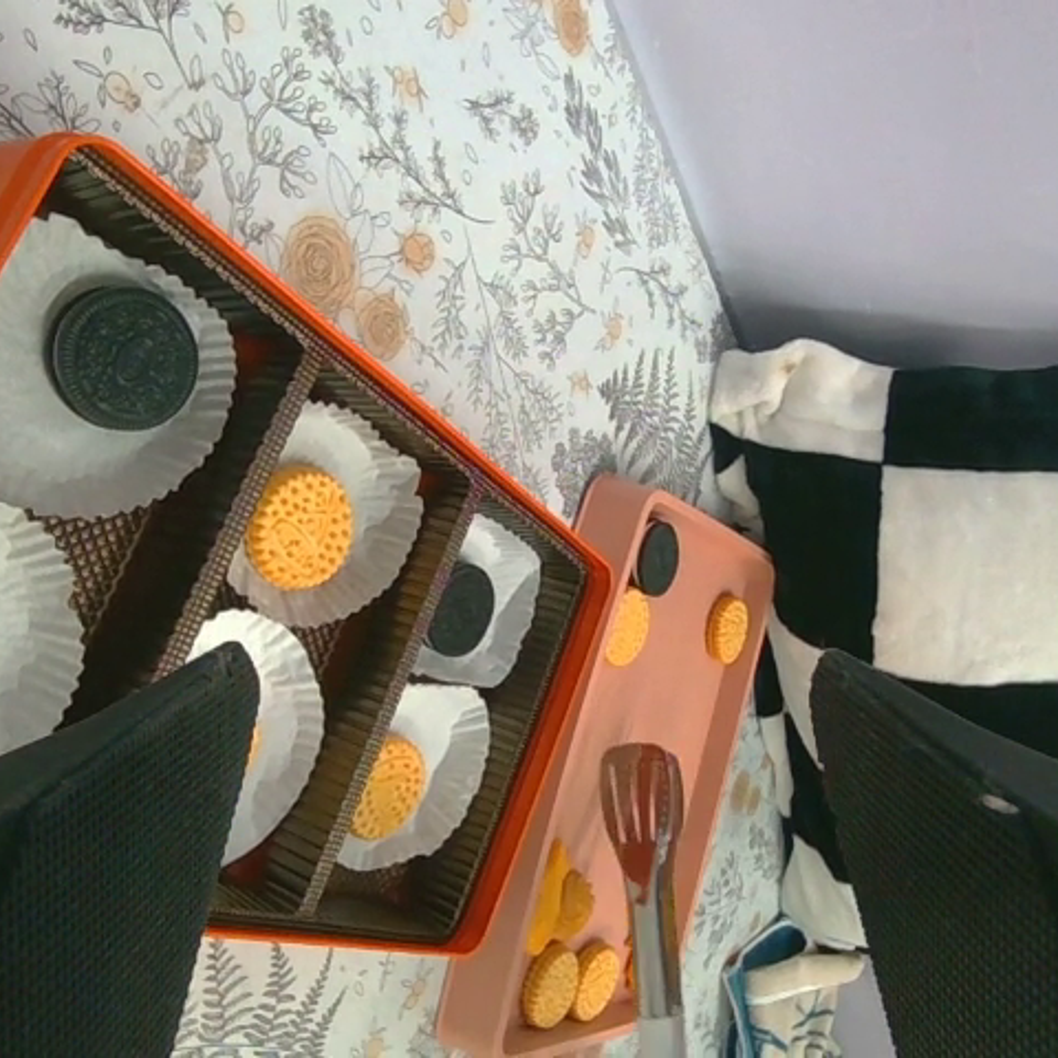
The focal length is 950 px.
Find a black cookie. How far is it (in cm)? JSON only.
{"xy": [120, 351], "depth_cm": 29.9}
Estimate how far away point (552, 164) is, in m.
0.485
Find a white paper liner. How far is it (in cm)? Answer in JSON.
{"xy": [67, 468], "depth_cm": 29.5}
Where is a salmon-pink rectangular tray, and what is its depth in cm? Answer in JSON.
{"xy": [664, 699], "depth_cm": 63.9}
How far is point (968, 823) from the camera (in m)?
0.094
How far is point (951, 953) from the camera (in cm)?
9.8
